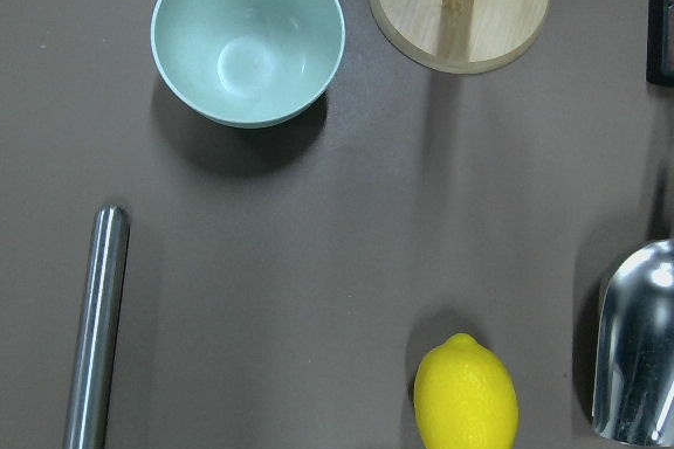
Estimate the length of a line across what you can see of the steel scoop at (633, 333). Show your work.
Physical size: about 13.3 cm
Endpoints: (633, 254), (633, 443)
Size in pixels = 443 - 254 = 189 px
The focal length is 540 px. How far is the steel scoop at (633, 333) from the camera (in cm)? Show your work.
Depth = focal length * physical size / size in pixels = 540 * 13.3 / 189 = 38.0 cm
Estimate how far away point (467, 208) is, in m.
0.413
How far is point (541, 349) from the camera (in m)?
0.395
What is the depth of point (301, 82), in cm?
40.5
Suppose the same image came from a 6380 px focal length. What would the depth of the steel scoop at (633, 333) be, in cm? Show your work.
Depth = focal length * physical size / size in pixels = 6380 * 13.3 / 189 = 449.0 cm
